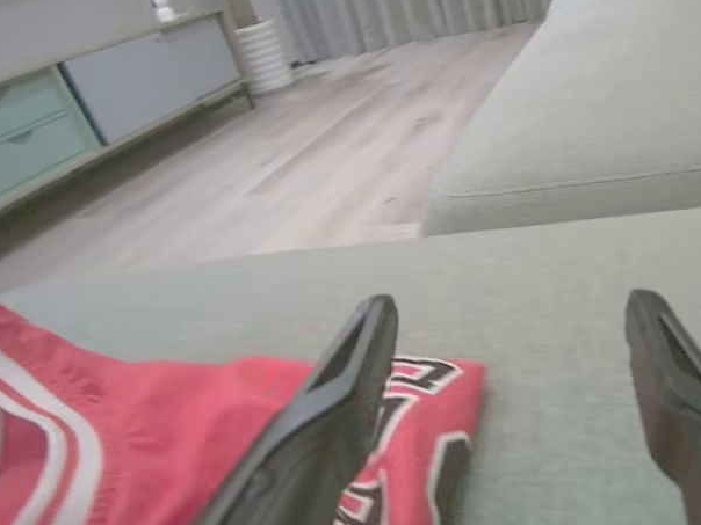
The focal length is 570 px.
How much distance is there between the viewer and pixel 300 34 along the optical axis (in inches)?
156.14

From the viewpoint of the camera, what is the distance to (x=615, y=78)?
61.2 cm

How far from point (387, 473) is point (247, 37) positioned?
132.22 inches

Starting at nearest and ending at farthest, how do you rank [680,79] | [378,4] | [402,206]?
[680,79] < [402,206] < [378,4]

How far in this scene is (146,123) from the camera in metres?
2.597

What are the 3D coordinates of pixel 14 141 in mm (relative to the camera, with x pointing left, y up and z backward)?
(1063, 393, -2176)

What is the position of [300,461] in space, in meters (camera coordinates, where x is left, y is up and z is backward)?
(0.006, -0.026, -0.077)

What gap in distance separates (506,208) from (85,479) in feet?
1.403

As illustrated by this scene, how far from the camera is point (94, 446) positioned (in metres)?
0.210

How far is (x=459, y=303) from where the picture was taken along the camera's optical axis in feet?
0.998

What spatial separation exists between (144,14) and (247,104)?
0.615m

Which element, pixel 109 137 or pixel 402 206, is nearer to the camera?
pixel 402 206

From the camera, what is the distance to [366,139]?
2051 millimetres

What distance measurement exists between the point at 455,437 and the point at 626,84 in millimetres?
527

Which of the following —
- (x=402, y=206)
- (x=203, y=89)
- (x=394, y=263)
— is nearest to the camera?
(x=394, y=263)

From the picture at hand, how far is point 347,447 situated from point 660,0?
1.088m

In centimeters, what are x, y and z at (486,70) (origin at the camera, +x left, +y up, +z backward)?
(-58.4, 84.5, -244.7)

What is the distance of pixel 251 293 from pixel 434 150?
1415mm

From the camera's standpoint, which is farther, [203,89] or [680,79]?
[203,89]

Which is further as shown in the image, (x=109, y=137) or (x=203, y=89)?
(x=203, y=89)

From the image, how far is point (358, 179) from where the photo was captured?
1.723m

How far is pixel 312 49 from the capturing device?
398.6 centimetres

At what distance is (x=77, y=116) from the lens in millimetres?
2354
